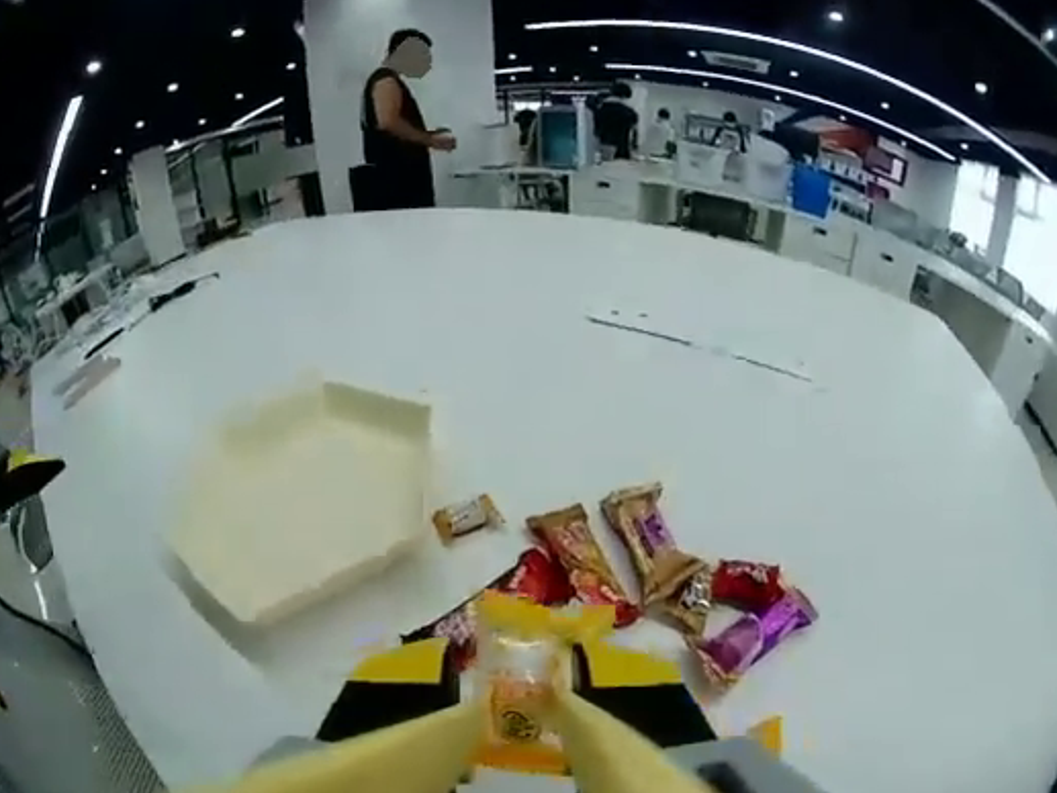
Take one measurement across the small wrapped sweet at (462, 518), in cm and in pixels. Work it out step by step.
Actual size ≈ 3.8 cm
Endpoints: (437, 528), (494, 507)
Size in pixels = √((494 - 437)² + (528 - 507)²) = 61 px
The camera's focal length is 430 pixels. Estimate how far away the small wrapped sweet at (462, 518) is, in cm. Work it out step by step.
Depth = focal length × actual size / size in pixels = 430 × 3.8 / 61 = 26.8 cm
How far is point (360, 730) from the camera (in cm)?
6.7
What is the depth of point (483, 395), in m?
0.374
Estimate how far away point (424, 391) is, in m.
0.383
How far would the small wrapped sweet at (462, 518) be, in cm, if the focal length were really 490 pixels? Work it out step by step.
Depth = focal length × actual size / size in pixels = 490 × 3.8 / 61 = 30.5 cm
